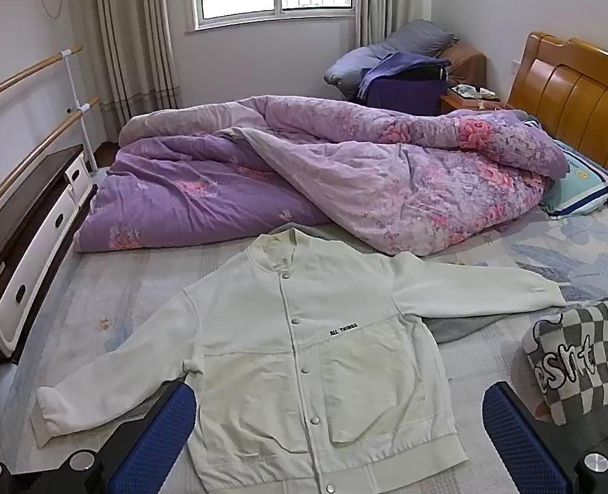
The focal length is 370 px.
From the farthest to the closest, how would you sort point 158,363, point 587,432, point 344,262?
point 344,262 → point 158,363 → point 587,432

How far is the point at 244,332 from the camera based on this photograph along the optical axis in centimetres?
77.1

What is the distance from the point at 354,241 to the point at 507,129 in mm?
603

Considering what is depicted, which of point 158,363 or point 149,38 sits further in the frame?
point 149,38

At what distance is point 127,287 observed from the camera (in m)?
0.906

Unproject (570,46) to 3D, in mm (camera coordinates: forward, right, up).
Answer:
(1189, 1209, 996)

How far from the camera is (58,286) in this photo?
90.8 centimetres

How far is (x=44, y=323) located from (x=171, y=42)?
282.5 cm

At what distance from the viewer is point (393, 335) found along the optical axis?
2.441 feet

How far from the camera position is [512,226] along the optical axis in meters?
1.047

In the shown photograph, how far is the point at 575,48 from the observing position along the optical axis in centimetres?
116.0

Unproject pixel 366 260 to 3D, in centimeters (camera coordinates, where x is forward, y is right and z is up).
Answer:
(92.5, 15.8, -3.4)

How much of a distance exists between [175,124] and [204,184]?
17.57 inches

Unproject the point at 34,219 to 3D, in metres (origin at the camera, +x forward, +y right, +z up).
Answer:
(1.595, -1.471, 0.186)

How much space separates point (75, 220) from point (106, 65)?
5.198 ft

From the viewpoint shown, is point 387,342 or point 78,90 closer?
point 387,342

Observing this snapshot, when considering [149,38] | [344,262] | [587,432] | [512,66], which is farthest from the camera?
[149,38]

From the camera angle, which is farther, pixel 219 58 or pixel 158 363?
pixel 219 58

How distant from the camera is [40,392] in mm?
600

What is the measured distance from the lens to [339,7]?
2820 mm

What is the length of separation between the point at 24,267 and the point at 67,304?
0.937 metres

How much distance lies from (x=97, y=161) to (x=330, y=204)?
9.056ft

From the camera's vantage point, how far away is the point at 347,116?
1300mm
